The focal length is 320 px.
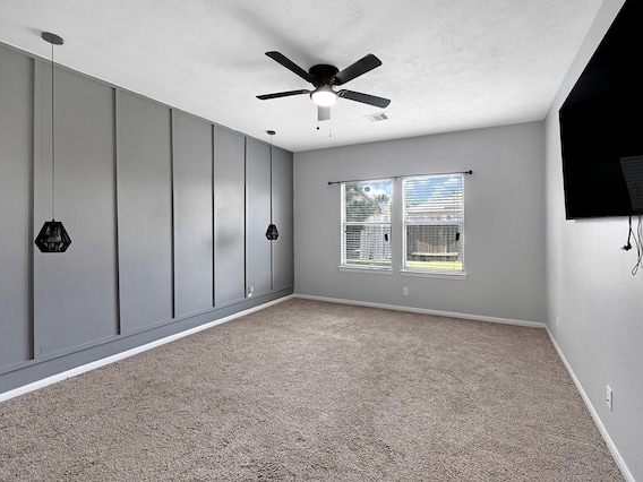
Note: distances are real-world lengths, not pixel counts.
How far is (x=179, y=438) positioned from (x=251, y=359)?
4.07 feet

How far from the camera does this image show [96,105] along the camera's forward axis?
10.5 feet

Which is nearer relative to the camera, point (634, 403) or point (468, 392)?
point (634, 403)

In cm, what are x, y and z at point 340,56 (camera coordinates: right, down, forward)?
(16, -153, 265)

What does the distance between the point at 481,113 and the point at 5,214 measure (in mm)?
4811

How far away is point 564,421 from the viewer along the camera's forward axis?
2.11 metres

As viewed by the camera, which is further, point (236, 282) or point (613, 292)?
point (236, 282)

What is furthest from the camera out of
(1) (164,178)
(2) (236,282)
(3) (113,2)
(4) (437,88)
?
(2) (236,282)

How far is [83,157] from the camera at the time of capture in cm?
310

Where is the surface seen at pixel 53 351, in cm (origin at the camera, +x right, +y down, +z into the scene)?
(-231, 96, 291)

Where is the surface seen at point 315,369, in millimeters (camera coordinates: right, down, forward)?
(-51, 1211, 3040)

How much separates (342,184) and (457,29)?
3.41m

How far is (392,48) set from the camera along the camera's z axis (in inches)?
99.7

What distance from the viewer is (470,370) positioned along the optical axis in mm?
2926

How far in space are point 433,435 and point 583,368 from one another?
54.3 inches

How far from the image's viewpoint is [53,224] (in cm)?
260

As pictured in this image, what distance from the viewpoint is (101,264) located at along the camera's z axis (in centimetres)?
325

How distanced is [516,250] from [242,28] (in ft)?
13.4

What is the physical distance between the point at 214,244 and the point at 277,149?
2157mm

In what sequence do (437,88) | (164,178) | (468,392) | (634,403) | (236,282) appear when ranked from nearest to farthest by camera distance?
1. (634,403)
2. (468,392)
3. (437,88)
4. (164,178)
5. (236,282)

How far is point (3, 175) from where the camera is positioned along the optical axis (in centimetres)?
262

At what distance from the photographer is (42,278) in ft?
9.25
